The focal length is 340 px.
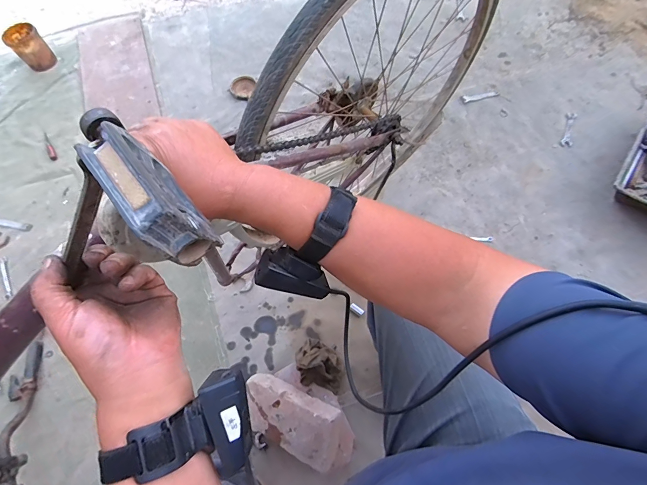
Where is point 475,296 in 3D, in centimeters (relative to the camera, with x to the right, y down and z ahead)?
(11.6, 4.2, 27.4)

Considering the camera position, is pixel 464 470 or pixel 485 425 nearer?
pixel 464 470

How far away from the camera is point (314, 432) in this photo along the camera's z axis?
0.698m

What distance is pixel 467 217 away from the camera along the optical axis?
107.2cm

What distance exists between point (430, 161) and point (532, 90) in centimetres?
48.4

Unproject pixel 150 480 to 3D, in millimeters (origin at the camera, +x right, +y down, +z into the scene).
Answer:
(-122, 166, 240)

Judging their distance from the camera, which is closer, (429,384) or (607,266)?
(429,384)

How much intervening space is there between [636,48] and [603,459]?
1.687 m

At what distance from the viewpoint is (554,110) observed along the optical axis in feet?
3.929

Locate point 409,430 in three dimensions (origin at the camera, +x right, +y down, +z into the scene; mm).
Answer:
(116, 256, 484)

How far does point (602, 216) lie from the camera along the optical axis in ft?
3.381

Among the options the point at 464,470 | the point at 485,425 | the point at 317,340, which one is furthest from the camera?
the point at 317,340

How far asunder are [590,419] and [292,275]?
224 millimetres

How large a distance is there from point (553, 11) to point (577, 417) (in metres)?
1.898

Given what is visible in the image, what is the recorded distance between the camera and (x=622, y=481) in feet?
0.598

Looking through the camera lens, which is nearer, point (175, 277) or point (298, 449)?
point (298, 449)

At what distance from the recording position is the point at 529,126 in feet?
3.888

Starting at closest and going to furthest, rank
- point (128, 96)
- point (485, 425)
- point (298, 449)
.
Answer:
point (485, 425), point (298, 449), point (128, 96)

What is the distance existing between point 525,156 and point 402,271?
3.484ft

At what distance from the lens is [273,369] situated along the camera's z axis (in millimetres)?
858

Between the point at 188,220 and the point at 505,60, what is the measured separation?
1566 mm

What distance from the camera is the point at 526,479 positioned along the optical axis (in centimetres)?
22.1

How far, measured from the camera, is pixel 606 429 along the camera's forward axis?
0.655ft
